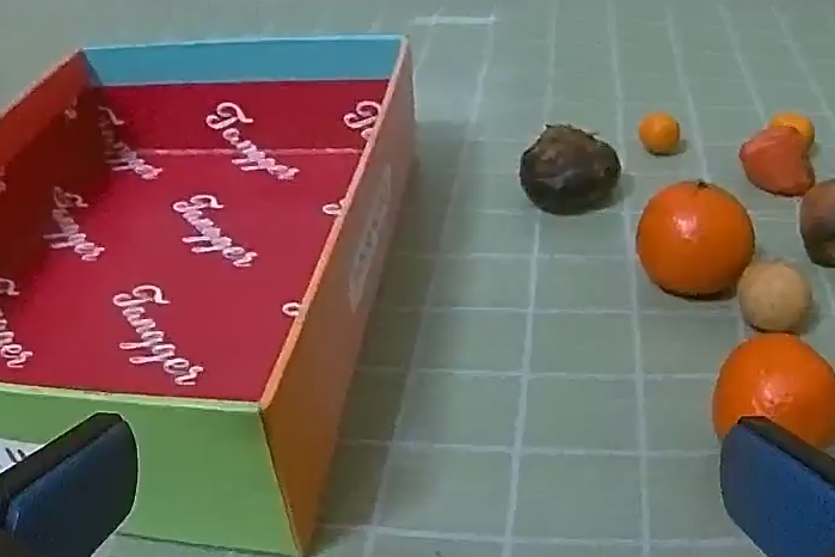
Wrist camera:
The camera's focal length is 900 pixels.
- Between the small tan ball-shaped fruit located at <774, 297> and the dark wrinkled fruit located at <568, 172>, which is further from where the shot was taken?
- The dark wrinkled fruit is further.
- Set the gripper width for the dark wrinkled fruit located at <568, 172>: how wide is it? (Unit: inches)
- Approximately 1.6 inches.
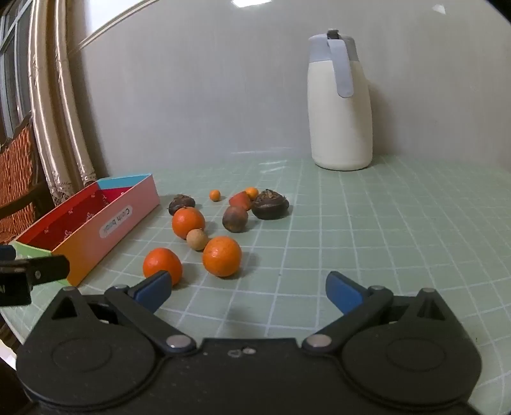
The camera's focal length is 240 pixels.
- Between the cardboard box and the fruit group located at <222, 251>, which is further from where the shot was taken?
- The cardboard box is further.
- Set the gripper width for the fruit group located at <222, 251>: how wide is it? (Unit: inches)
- Approximately 1.4 inches.
